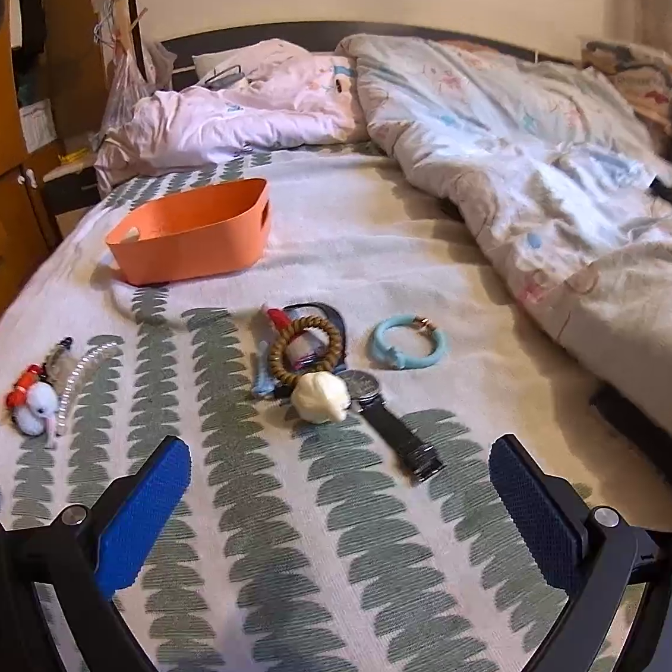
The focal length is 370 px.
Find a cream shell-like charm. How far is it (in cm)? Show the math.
Pixel: (321, 395)
Edges: (290, 400), (349, 394)
Size in the image = √((349 − 290)² + (400 − 394)²) = 59 px
True size ≈ 3.7 cm
Depth = focal length × true size ÷ size in the image = 370 × 3.7 ÷ 59 = 23.2 cm
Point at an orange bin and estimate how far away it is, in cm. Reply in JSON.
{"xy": [205, 232], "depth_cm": 35.0}
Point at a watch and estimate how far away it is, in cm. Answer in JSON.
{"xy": [413, 451], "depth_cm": 21.6}
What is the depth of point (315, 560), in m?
0.17
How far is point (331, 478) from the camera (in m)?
0.21
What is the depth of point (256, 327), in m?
0.32
